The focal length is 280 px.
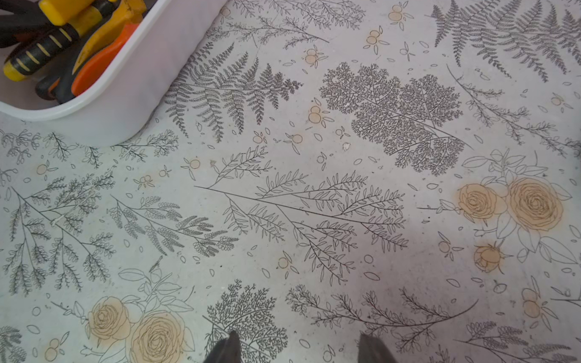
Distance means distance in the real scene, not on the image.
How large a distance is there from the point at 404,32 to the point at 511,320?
9.39 inches

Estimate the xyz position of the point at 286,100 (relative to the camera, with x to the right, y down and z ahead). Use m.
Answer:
(-0.003, -0.067, 0.258)

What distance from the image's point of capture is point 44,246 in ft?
0.743

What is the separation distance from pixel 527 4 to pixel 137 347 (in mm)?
434

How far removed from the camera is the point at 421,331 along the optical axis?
0.604 feet

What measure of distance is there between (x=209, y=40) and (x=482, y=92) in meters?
0.254

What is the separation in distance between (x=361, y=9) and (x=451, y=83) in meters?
0.112

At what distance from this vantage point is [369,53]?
270 millimetres

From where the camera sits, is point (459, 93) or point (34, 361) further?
point (459, 93)

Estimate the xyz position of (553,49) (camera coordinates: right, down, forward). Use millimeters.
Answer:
(236, -110, 257)

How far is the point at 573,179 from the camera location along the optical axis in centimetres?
21.4

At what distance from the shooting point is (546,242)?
19.9cm

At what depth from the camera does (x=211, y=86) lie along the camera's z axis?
0.882 feet

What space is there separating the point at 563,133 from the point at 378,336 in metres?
0.212

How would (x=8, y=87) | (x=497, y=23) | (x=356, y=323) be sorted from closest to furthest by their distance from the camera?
(x=356, y=323), (x=8, y=87), (x=497, y=23)

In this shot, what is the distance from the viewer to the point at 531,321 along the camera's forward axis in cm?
18.2

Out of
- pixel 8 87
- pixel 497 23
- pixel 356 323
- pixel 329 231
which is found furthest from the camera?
pixel 497 23

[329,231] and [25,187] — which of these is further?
[25,187]

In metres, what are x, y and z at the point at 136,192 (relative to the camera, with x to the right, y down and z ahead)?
(-0.126, 0.009, 0.237)

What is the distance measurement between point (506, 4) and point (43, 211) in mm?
451

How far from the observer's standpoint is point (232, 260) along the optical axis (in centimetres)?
21.1

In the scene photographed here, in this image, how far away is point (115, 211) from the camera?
0.232 metres

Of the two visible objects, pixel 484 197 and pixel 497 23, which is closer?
pixel 484 197
